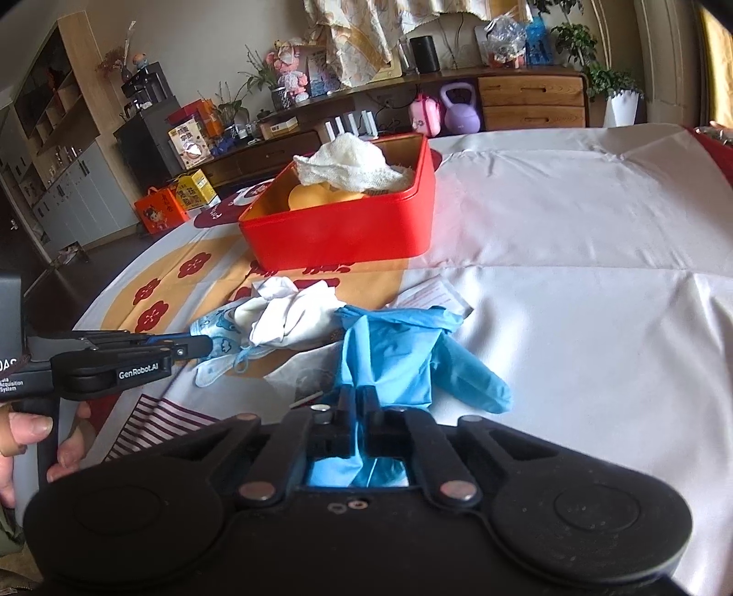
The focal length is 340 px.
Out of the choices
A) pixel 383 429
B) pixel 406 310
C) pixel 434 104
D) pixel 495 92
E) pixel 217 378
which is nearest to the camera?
pixel 383 429

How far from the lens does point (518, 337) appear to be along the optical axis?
0.197 meters

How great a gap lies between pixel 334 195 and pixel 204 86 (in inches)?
89.00

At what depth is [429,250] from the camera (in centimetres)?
29.1

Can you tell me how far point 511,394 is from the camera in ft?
0.567

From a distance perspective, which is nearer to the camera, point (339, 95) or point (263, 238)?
point (263, 238)

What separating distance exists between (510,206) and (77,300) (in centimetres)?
289.4

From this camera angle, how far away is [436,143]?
0.499 meters

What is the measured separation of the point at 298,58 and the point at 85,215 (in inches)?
107.68

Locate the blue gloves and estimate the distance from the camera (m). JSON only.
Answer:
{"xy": [403, 348], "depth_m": 0.181}

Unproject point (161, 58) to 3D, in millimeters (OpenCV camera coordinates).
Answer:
(-1415, -1805, 1606)

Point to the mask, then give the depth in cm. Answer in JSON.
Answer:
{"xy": [215, 330], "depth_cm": 25.8}

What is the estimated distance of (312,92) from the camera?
1.645 metres

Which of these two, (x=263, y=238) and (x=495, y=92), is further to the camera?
(x=495, y=92)

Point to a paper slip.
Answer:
(430, 298)

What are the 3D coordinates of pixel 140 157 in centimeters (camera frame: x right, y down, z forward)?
(-157.9, -111.9, 189.9)

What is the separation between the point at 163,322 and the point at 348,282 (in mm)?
221

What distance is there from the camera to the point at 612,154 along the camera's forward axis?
34.0cm

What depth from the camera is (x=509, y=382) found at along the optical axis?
179 millimetres

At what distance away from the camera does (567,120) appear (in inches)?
44.44
